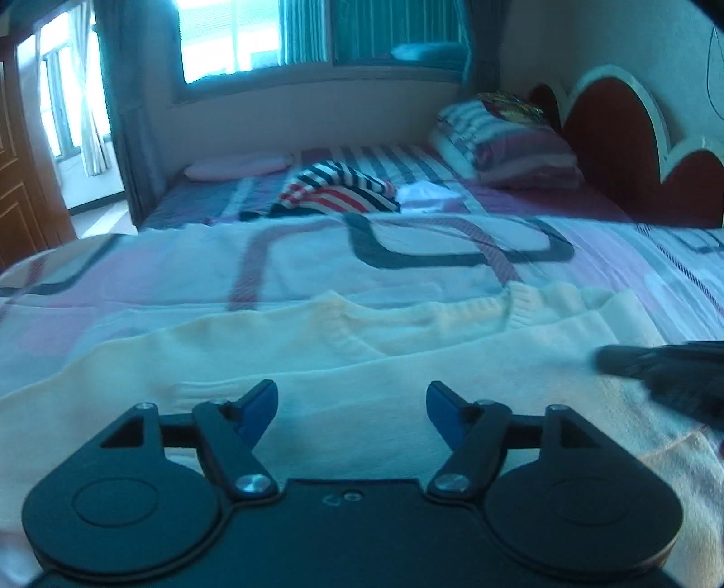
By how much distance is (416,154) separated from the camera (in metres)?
1.500

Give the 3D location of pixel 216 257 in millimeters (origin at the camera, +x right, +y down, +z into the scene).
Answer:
(-137, -50, 316)

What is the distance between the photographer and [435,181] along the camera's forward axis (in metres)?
1.219

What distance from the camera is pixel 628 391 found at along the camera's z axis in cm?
17.5

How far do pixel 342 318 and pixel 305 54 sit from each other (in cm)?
191.7

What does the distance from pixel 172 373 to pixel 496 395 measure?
0.204m

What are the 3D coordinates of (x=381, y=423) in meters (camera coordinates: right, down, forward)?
(0.014, 0.062, 0.174)

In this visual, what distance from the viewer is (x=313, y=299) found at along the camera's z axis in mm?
248

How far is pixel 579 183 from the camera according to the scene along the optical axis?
113.7 cm

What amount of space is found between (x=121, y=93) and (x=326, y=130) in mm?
1146

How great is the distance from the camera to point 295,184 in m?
0.844

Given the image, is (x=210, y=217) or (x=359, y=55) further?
(x=359, y=55)

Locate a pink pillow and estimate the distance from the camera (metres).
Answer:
[235,168], 1.384 metres

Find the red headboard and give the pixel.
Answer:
(634, 136)

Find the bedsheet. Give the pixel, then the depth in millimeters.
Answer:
[407, 253], 311 millimeters

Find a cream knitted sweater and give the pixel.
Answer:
[362,344]

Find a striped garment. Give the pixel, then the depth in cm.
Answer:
(340, 190), 76.5 cm

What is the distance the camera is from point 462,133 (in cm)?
129.6

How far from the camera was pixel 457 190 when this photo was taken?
113.6 centimetres

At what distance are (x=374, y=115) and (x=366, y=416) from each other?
1760 millimetres

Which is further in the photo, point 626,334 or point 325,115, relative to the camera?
point 325,115

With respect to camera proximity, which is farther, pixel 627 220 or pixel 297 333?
pixel 627 220
